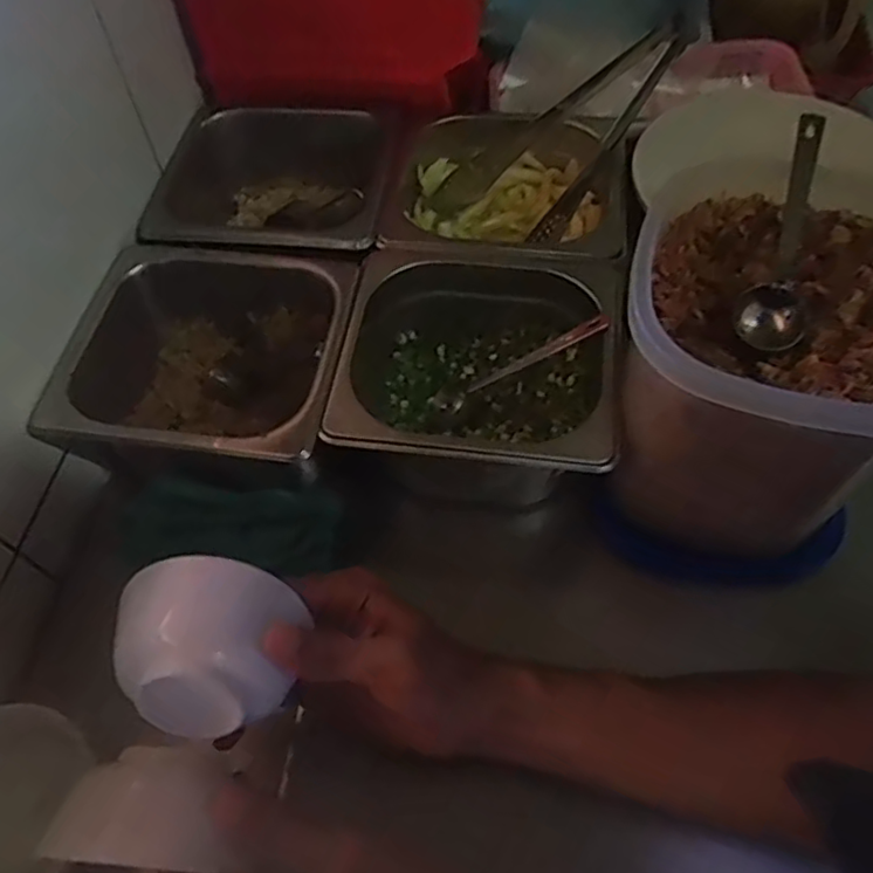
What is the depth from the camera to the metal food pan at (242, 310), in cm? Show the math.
Edges: (28, 431), (355, 264)
Real size across the line of sight ≈ 25.0 cm
Apparent size = √((355 − 28)² + (431 − 264)²) = 367 px
Focal length ≈ 730 px
Depth = focal length × real size ÷ apparent size = 730 × 25.0 ÷ 367 = 49.7 cm
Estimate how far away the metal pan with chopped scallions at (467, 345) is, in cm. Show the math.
Edges: (324, 411), (616, 409)
Real size across the line of sight ≈ 19.4 cm
Apparent size = √((616 − 324)² + (411 − 409)²) = 292 px
Depth = focal length × real size ÷ apparent size = 730 × 19.4 ÷ 292 = 48.5 cm
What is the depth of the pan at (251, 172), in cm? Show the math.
Edges: (160, 178), (384, 188)
Real size across the line of sight ≈ 17.9 cm
Apparent size = √((384 − 160)² + (188 − 178)²) = 224 px
Depth = focal length × real size ÷ apparent size = 730 × 17.9 ÷ 224 = 58.3 cm
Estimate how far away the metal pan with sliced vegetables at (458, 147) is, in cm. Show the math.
Edges: (387, 198), (626, 204)
Real size across the line of sight ≈ 18.3 cm
Apparent size = √((626 − 387)² + (204 − 198)²) = 239 px
Depth = focal length × real size ÷ apparent size = 730 × 18.3 ÷ 239 = 55.9 cm
